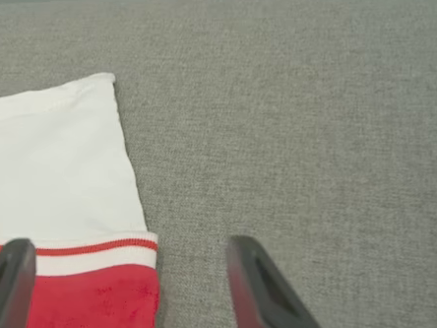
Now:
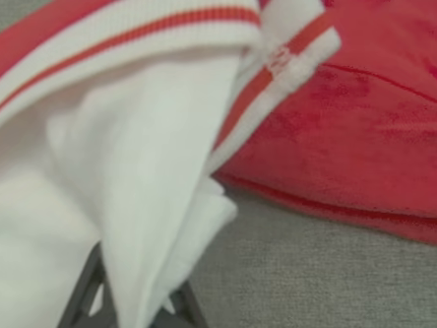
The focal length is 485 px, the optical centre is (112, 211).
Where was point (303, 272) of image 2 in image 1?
out of view
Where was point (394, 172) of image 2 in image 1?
out of view
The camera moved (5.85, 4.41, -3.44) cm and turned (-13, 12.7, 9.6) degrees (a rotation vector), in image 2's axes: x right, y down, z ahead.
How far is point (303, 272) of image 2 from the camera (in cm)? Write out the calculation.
Match in image 1: out of view, so can't triangulate
Depth by eye ≈ 17.5 cm
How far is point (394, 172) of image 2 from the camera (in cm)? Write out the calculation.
Match in image 1: out of view, so can't triangulate
Depth by eye ≈ 15.4 cm
